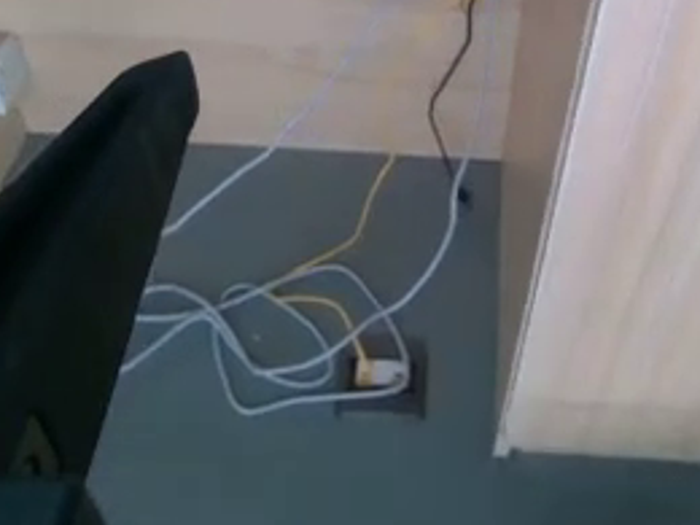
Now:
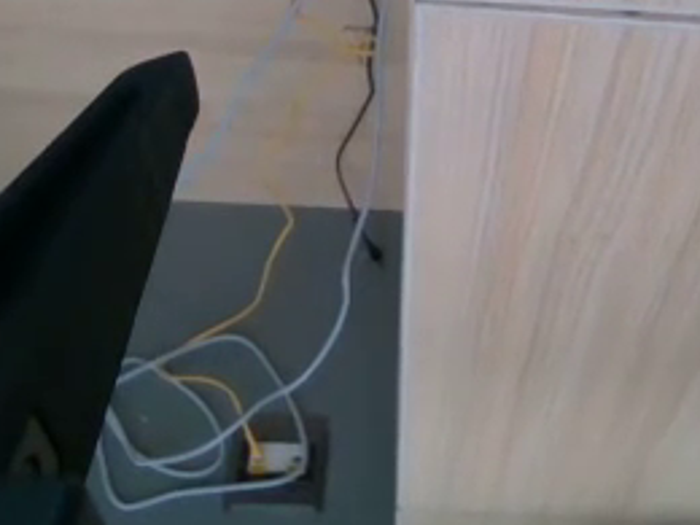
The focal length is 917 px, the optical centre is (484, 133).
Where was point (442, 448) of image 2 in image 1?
[566, 329]
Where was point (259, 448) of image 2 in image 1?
[367, 361]
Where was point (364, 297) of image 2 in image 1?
[458, 233]
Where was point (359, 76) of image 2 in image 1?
[460, 23]
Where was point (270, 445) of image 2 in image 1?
[374, 361]
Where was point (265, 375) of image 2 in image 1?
[365, 300]
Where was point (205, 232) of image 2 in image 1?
[310, 176]
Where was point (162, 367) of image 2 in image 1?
[271, 292]
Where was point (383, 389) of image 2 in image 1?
[476, 314]
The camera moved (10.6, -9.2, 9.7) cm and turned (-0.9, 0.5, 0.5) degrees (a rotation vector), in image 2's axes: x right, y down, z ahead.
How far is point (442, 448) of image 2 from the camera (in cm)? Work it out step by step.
Match in image 1: (566, 329)
Lens distortion: small
Corrected for the turn = (566, 329) rotated by (0.9, -0.5, -0.5) degrees = (559, 313)
Parallax in y = 313 − 448 = -135 px
Pixels from centre = 313 − 133 = 180 px
Depth = (focal length × move down − pixels from centre × move ahead) ÷ parallax = (917 × (-9.2) − 180 × 9.7) ÷ (-135) = (-8436.4 − 1746) ÷ (-135) = -10182.4 ÷ (-135) = 75.4 cm
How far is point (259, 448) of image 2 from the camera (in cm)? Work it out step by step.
Match in image 1: (367, 361)
Lens distortion: small
Corrected for the turn = (367, 361) rotated by (0.9, -0.5, -0.5) degrees = (361, 347)
Parallax in x = 361 − 259 = 102 px
Pixels from centre = 361 − 484 = -123 px
Depth = (focal length × move right − pixels from centre × move ahead) ÷ parallax = (917 × 10.6 − (-123) × 9.7) ÷ 102 = (9720.2 − (-1193.1)) ÷ 102 = 10913.3 ÷ 102 = 107.0 cm
